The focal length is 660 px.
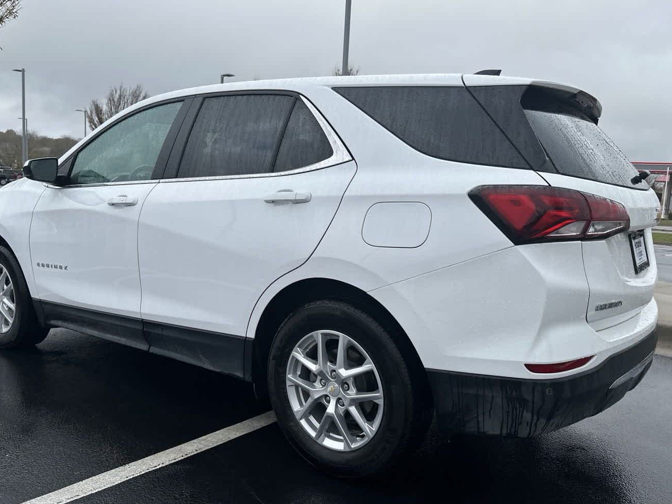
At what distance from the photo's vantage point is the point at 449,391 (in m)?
2.67

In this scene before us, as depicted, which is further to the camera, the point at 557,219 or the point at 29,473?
the point at 29,473

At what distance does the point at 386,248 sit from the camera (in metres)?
2.76

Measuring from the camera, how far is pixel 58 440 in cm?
340

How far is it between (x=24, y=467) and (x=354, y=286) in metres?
1.77

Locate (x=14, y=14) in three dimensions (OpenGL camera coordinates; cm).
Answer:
(-639, 472, -1324)

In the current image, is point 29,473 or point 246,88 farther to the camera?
point 246,88

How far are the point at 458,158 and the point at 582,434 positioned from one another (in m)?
1.92

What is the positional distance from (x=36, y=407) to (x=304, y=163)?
2.20 metres

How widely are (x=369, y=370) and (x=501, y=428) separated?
1.97 feet

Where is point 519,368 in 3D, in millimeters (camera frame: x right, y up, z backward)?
(704, -445, -2517)

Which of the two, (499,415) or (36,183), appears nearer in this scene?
(499,415)

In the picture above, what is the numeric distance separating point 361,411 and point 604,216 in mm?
1322

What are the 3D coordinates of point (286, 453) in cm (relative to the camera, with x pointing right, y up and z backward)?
(-25, -102, -332)

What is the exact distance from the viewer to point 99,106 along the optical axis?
45.3 meters

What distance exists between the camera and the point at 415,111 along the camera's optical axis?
2.92 m

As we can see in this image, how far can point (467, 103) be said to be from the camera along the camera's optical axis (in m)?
2.81

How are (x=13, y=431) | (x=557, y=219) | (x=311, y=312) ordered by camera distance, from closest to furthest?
(x=557, y=219)
(x=311, y=312)
(x=13, y=431)

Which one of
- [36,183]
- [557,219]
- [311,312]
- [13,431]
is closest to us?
[557,219]

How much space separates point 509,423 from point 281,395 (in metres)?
1.10

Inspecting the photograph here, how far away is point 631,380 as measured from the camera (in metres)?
2.84

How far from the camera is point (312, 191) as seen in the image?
3.04 m

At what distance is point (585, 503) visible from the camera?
115 inches
